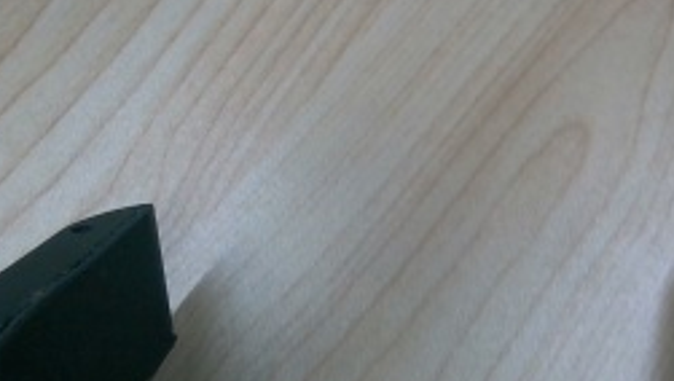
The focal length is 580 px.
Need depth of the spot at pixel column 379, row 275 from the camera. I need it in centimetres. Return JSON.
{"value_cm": 10.1}
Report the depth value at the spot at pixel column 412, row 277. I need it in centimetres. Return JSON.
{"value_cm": 10.0}
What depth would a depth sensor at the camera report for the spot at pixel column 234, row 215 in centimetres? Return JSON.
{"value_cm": 10.9}
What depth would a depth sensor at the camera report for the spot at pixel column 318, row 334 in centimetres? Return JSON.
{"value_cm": 9.8}
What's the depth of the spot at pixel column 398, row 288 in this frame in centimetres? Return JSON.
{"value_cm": 10.0}
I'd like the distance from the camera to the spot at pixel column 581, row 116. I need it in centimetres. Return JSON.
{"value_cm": 11.1}
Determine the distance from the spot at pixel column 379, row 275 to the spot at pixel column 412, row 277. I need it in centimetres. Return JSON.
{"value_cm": 0.6}
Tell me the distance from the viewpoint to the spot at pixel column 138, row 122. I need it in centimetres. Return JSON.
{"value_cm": 12.0}
